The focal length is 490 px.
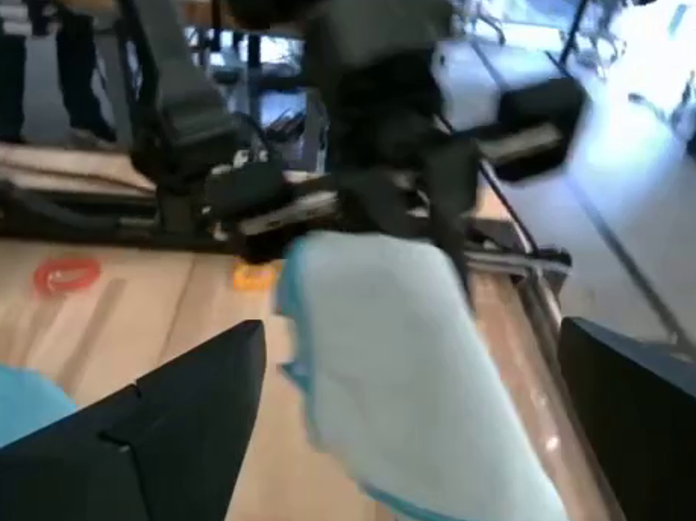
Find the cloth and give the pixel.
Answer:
(410, 388)

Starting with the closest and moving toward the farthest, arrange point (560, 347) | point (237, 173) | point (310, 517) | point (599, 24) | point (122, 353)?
point (560, 347) → point (237, 173) → point (310, 517) → point (122, 353) → point (599, 24)

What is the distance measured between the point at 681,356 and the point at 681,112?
2.70 metres

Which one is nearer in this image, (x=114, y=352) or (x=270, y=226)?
(x=270, y=226)

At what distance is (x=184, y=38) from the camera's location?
439 millimetres

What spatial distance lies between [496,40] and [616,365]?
5016mm

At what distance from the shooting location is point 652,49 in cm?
408.0

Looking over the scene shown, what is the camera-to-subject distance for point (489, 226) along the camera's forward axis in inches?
23.25

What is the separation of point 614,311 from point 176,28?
1.85 m

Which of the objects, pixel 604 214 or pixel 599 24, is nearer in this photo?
pixel 604 214

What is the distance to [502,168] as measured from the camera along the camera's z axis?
10.16 inches

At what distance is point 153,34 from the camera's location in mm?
420

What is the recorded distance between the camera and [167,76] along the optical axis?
42.6 cm

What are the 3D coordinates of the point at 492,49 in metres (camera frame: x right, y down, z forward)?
(1.268, -1.857, 4.256)

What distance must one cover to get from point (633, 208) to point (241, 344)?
9.207ft

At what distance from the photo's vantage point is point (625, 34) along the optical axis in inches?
165.95

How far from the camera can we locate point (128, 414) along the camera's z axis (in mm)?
67

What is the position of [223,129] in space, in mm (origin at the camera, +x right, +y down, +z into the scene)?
(-112, -119, 455)
